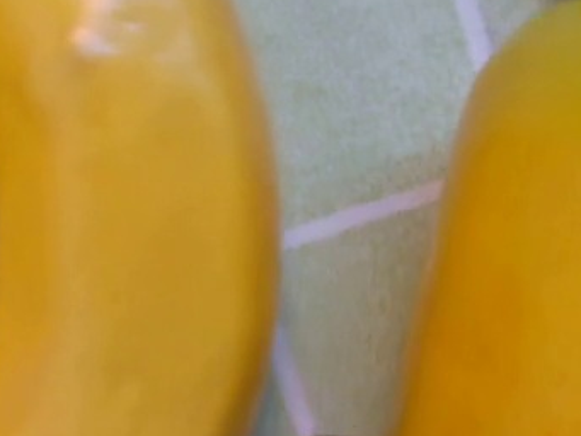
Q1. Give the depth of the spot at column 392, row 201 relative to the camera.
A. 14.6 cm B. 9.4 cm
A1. A

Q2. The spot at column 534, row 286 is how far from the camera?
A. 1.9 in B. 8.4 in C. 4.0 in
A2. C

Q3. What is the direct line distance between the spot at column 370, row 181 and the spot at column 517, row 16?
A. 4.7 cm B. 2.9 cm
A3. B

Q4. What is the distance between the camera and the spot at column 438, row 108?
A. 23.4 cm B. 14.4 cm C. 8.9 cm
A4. B

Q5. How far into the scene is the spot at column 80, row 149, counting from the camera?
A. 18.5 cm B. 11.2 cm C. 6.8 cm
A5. B

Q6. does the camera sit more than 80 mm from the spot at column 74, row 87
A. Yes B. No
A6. A

